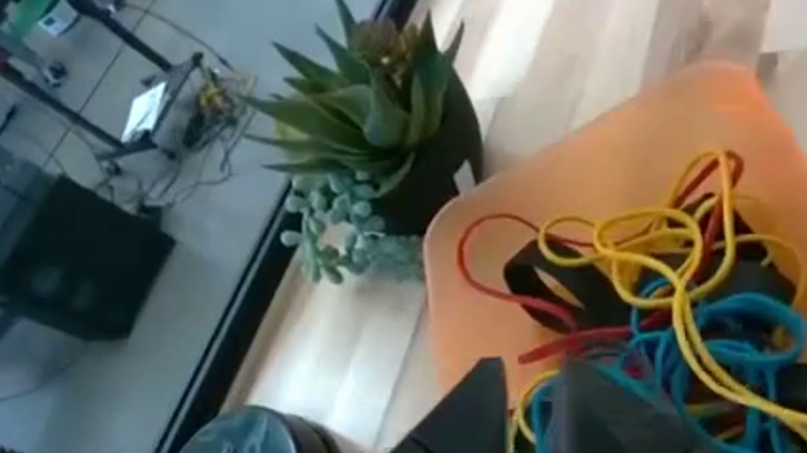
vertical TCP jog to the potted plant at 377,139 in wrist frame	2 centimeters up.
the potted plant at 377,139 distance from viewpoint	26 centimeters.
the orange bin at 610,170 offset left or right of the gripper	4 centimeters right.
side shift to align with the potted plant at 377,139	5 centimeters left.
